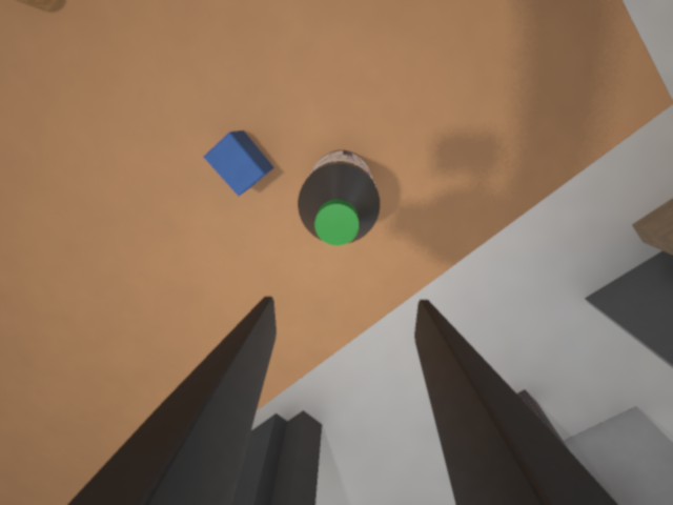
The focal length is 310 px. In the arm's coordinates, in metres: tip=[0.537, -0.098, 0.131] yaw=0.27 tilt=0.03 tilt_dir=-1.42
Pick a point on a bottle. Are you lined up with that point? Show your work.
Bottle: pixel (342, 187)
Going straight down, the gripper lands at: (346, 221)
Error right in the image ≈ -0.004 m
Error up in the image ≈ 0.017 m
Image right, in the arm's axes = (cos(yaw), sin(yaw)) = (cos(0.27), sin(0.27)) = (0.964, 0.267)
Image up, in the arm's axes = (-sin(yaw), cos(yaw)) = (-0.267, 0.964)
Move = error right * image right + error up * image up = -0.004 * (0.964, 0.267) + 0.017 * (-0.267, 0.964) = (-0.008, 0.015) m
Target = tip + move = (0.537, -0.098) + (-0.008, 0.015) = (0.529, -0.083) m
Length of the move = sqrt((-0.008)^2 + 0.015^2) = 0.017 m
Lined up (within 0.02 m)? 0.017 < 0.02, so yes
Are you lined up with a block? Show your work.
Block: pixel (239, 161)
Going straight down, the gripper lands at: (346, 221)
Error right in the image ≈ -0.110 m
Error up in the image ≈ 0.024 m
Image right, in the arm's axes = (cos(yaw), sin(yaw)) = (cos(0.27), sin(0.27)) = (0.964, 0.267)
Image up, in the arm's axes = (-sin(yaw), cos(yaw)) = (-0.267, 0.964)
Move = error right * image right + error up * image up = -0.110 * (0.964, 0.267) + 0.024 * (-0.267, 0.964) = (-0.112, -0.006) m
Target = tip + move = (0.537, -0.098) + (-0.112, -0.006) = (0.425, -0.104) m
Length of the move = sqrt((-0.112)^2 + (-0.006)^2) = 0.112 m
Lined up (within 0.02 m)? 0.112 >= 0.02, so no
